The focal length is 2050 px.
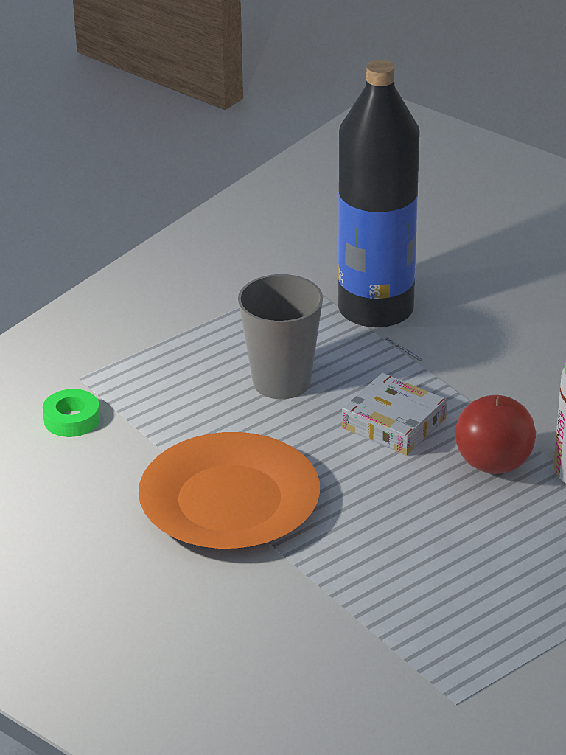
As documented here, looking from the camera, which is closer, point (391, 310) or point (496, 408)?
point (496, 408)

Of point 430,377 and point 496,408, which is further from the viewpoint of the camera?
point 430,377

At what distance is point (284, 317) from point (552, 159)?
56.0 cm

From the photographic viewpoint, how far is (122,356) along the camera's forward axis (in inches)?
90.72

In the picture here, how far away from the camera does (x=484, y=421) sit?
208.6cm

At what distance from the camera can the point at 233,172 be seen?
4.15 m

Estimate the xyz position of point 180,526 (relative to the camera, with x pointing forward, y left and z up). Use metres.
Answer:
(2.052, 0.102, -0.149)

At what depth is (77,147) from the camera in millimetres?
4240

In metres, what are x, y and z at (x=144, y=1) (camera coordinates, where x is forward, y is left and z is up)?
(4.349, 0.295, 0.799)

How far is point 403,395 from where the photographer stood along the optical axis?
2.19m

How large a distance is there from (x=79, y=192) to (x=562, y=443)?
2172 mm

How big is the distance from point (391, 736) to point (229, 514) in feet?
1.11

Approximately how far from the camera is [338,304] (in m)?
2.37

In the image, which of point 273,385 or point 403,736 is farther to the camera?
point 273,385

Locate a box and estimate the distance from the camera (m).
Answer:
(393, 413), 2.168 m

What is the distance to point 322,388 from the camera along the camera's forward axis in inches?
88.58

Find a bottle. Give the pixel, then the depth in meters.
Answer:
(377,203), 2.243 meters

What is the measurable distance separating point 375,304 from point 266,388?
0.593 feet

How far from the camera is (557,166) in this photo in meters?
2.62
